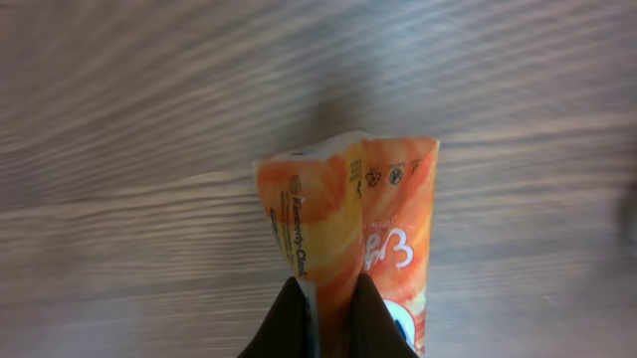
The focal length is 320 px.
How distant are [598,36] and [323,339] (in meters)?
0.20

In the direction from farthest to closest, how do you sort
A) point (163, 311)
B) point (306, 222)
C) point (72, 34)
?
point (163, 311) → point (72, 34) → point (306, 222)

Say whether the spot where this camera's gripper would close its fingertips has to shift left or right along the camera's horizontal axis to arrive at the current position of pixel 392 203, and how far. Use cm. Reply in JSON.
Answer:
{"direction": "right", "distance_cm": 2.1}

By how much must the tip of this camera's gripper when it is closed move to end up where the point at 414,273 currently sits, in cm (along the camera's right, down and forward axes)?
(3.0, -0.5, 0.3)

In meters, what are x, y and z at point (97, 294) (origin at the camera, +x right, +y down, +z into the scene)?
(-0.170, 0.088, 0.244)

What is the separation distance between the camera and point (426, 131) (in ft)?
0.61

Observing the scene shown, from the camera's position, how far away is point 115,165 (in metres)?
0.21

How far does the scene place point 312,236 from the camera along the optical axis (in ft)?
0.23

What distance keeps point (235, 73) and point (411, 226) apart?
0.15 m

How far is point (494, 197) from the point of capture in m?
0.19

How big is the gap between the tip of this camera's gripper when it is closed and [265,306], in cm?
15.1

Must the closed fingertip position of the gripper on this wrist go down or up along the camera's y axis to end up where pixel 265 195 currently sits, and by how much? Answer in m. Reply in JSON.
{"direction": "up", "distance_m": 0.030}

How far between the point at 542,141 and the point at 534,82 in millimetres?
34

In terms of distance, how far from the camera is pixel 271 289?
0.23 m

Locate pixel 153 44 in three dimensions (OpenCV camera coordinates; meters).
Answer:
(-0.099, -0.081, 0.192)

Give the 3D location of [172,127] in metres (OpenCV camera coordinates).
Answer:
(-0.093, -0.033, 0.204)

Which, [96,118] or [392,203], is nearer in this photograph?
[392,203]

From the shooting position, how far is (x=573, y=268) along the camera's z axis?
0.648 feet

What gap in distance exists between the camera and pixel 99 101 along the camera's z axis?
0.20 meters

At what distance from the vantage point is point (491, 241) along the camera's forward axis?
199mm

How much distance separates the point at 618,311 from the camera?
0.660 feet

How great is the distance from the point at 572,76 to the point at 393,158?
15.3cm

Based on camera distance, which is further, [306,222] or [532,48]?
[532,48]

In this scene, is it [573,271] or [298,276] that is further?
[573,271]

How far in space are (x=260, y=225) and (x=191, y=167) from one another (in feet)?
0.19

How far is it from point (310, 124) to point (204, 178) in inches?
3.07

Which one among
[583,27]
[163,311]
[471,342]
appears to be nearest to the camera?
[583,27]
